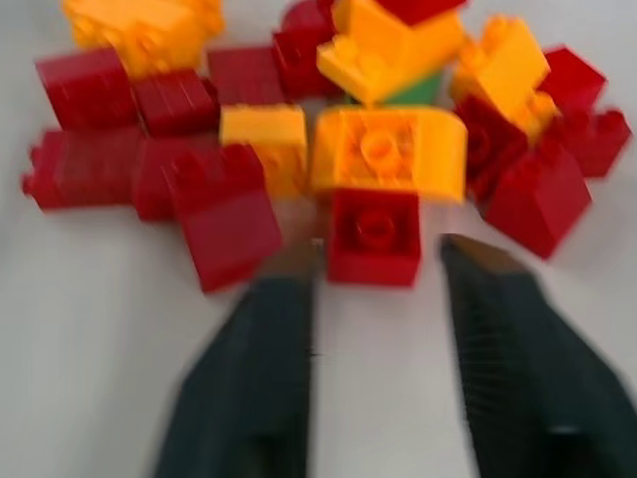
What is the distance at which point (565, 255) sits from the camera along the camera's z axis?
21.0 cm

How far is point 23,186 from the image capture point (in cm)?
20.7

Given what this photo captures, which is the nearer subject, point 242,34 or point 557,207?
point 557,207

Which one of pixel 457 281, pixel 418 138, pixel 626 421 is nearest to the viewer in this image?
pixel 626 421

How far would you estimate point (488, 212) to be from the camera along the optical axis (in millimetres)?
212

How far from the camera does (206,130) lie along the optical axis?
9.21 inches

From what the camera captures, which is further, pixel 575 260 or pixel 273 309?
pixel 575 260

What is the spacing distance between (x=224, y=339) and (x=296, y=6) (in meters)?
0.233

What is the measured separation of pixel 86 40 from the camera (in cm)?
24.1

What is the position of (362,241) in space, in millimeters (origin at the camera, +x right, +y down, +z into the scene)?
(15, 1, 186)

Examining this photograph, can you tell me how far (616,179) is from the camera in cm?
23.2

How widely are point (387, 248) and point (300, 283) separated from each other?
11.1 cm

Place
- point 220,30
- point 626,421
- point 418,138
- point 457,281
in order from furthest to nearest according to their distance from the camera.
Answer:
point 220,30 → point 418,138 → point 457,281 → point 626,421

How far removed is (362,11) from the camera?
20.2 cm

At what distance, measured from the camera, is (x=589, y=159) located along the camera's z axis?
21.9 centimetres

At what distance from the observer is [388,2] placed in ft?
0.637

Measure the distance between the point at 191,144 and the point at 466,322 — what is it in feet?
0.535

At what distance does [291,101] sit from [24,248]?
4.74 inches

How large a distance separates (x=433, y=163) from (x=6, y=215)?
161 mm

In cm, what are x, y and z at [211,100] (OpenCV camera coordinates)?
(-4.4, -5.8, 23.0)

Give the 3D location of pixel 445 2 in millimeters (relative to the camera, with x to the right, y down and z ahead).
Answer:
(45, -85, 191)

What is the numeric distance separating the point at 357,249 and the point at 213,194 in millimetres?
52
